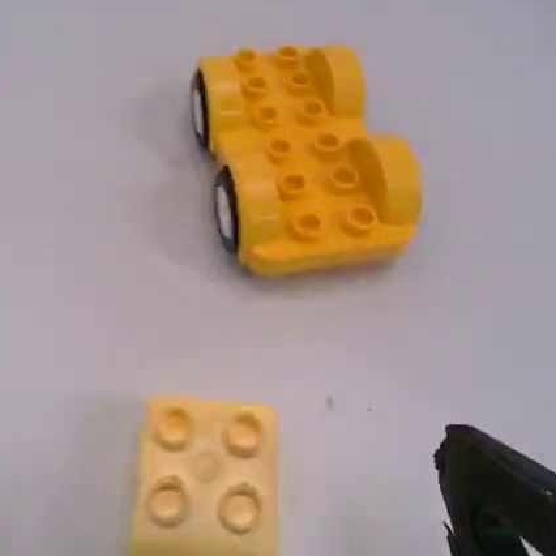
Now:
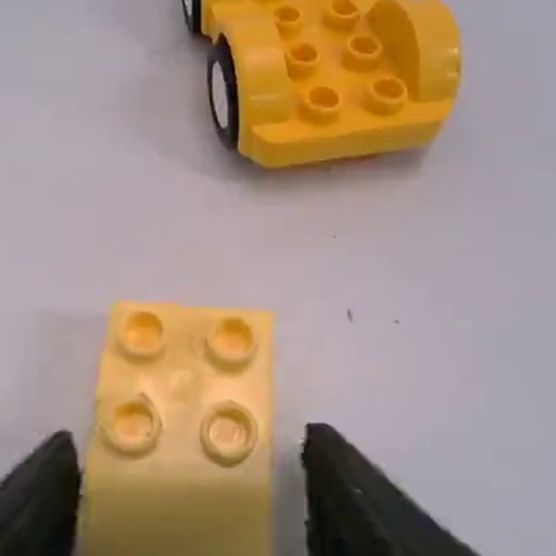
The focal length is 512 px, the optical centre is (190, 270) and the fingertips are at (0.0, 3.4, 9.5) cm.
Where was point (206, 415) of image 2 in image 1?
[224, 493]
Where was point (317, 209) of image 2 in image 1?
[305, 309]
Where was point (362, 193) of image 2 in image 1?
[342, 296]
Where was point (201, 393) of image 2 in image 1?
[220, 475]
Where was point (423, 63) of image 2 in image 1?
[389, 196]
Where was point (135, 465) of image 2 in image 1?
[168, 533]
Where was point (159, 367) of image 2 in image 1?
[187, 453]
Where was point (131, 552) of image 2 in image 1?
out of view
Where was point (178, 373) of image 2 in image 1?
[201, 459]
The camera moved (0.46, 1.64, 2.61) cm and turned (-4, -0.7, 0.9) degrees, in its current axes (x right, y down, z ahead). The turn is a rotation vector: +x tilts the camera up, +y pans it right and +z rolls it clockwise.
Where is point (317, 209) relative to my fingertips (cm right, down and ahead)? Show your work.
Same point in image 1: (305, 309)
Lens distortion: small
Corrected for the turn = (305, 309) rotated by (4, 0.7, -0.9) degrees = (312, 271)
Parallax in y = 271 - 209 = 62 px
Pixels from centre = 271 - 270 = 1 px
Depth = (focal length * move down - pixels from centre * move ahead) / parallax = (512 * 1.64 - 1 * 2.61) / 62 = (839.68 - 2.61) / 62 = 837.07 / 62 = 13.5 cm
Right of the camera = (x - centre x) * depth / focal length = (317 - 190) * 13.5 / 512 = 3.3 cm
Down from the camera = (y - centre y) * depth / focal length = (209 - 270) * 13.5 / 512 = -1.6 cm
Offset = (right, down, depth) - fingertips = (3.3, -1.6, 13.5) - (0.0, 3.4, 9.5) = (3.3, -5.0, 4.0) cm
Would closing now pinch that exact spot? no
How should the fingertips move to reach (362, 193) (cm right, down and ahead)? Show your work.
Same point in image 1: (342, 296)
Lens distortion: small
Corrected for the turn = (342, 296) rotated by (4, 0.7, -0.9) degrees = (349, 258)
Parallax in y = 258 - 193 = 65 px
Pixels from centre = 258 - 270 = -12 px
Depth = (focal length * move down - pixels from centre * move ahead) / parallax = (512 * 1.64 - (-12) * 2.61) / 65 = (839.68 - (-31.32)) / 65 = 871 / 65 = 13.4 cm
Right of the camera = (x - centre x) * depth / focal length = (362 - 190) * 13.4 / 512 = 4.5 cm
Down from the camera = (y - centre y) * depth / focal length = (193 - 270) * 13.4 / 512 = -2.0 cm
Offset = (right, down, depth) - fingertips = (4.5, -2.0, 13.4) - (0.0, 3.4, 9.5) = (4.5, -5.4, 3.9) cm
Would closing now pinch that exact spot? no
